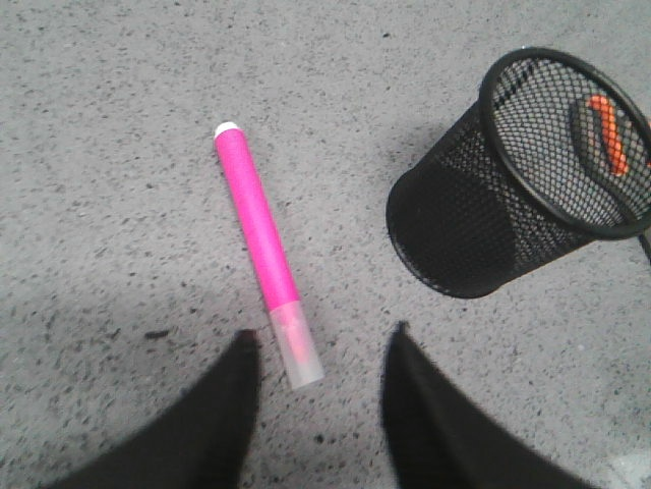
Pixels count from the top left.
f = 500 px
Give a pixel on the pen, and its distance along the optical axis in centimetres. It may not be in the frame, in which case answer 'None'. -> (260, 249), 23.1 cm
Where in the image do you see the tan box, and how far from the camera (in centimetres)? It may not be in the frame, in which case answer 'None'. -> None
